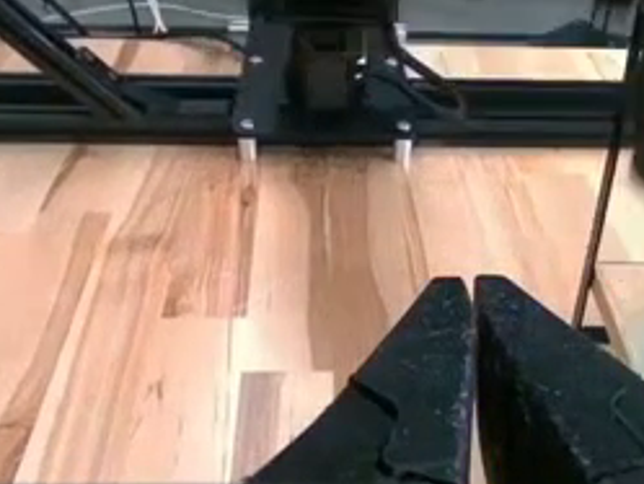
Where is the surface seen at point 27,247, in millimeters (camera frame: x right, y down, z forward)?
(-163, 2, 486)

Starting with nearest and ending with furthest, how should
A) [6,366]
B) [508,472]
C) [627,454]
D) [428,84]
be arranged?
[627,454] < [508,472] < [6,366] < [428,84]

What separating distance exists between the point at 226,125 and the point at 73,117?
4.02 inches

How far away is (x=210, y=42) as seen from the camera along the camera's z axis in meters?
0.722

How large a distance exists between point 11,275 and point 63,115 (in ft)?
0.506

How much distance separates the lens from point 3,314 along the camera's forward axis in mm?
440

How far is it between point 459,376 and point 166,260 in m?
0.414

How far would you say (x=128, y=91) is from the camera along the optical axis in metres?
0.578

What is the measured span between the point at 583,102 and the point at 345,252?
0.253m

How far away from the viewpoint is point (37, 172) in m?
0.550

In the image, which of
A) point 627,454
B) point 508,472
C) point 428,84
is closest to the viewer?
point 627,454

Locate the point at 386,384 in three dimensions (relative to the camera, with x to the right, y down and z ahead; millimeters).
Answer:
(6, 12, 75)

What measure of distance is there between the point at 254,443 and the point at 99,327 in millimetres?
110

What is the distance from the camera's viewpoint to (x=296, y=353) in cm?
41.9

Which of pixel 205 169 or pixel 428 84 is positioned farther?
pixel 428 84

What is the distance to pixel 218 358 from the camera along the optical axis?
16.42 inches

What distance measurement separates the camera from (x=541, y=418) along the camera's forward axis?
71 mm

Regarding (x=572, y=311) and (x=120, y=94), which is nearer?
(x=572, y=311)

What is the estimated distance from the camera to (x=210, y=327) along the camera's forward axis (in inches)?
17.08

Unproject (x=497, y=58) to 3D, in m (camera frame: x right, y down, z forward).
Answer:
(0.151, -0.157, 0.700)

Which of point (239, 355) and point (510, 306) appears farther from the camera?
point (239, 355)

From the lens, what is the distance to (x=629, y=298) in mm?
409
